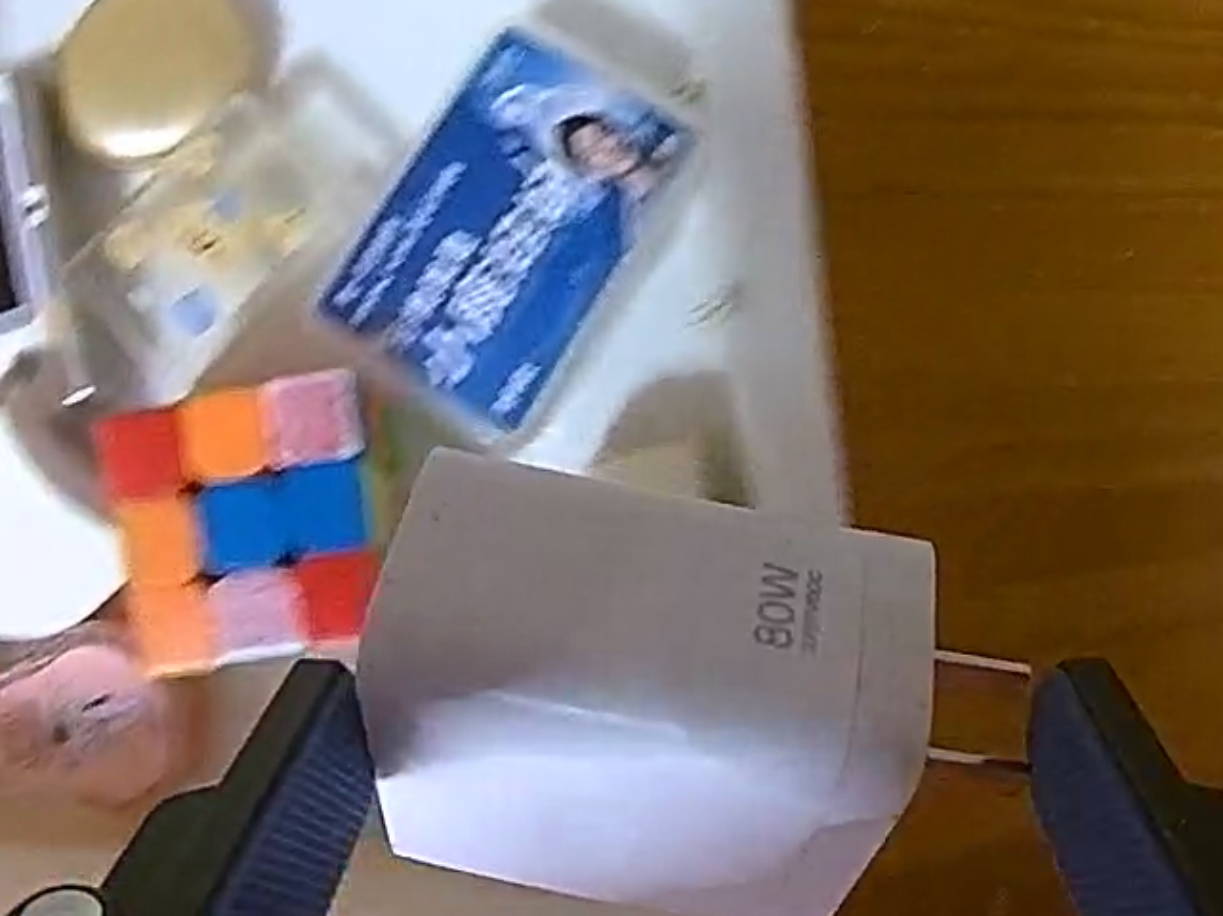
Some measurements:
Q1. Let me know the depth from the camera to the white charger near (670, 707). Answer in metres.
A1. 0.111

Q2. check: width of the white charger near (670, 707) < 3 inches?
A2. Yep

